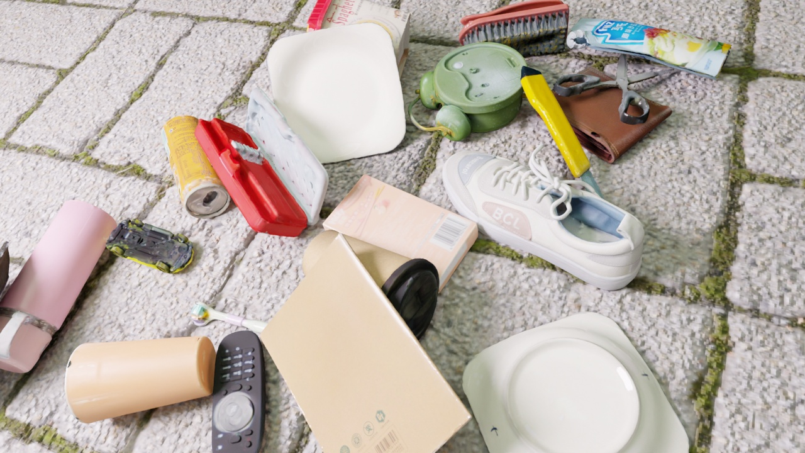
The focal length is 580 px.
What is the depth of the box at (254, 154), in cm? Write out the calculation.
Opposite edges: (217, 118), (295, 236)
True span parallel to the image plane: about 17.1 cm
Span in pixels = sqrt((295 - 217)^2 + (236 - 118)^2) = 141 px
Distance from the camera = focal length * true span / span in pixels = 580 * 17.1 / 141 = 70.3 cm
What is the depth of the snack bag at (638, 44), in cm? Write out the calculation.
Opposite edges: (572, 27), (725, 60)
True span parallel to the image plane: about 19.7 cm
Span in pixels = sqrt((725 - 572)^2 + (60 - 27)^2) = 157 px
Distance from the camera = focal length * true span / span in pixels = 580 * 19.7 / 157 = 72.8 cm
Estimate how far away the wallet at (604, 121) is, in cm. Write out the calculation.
Opposite edges: (602, 159), (668, 105)
True span parallel to the image plane: about 10.2 cm
Span in pixels = sqrt((668 - 602)^2 + (159 - 105)^2) = 85 px
Distance from the camera = focal length * true span / span in pixels = 580 * 10.2 / 85 = 69.6 cm
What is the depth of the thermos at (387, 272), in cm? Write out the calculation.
Opposite edges: (314, 237), (436, 308)
True span parallel to the image plane: about 14.2 cm
Span in pixels = sqrt((436 - 314)^2 + (308 - 237)^2) = 141 px
Distance from the camera = focal length * true span / span in pixels = 580 * 14.2 / 141 = 58.4 cm
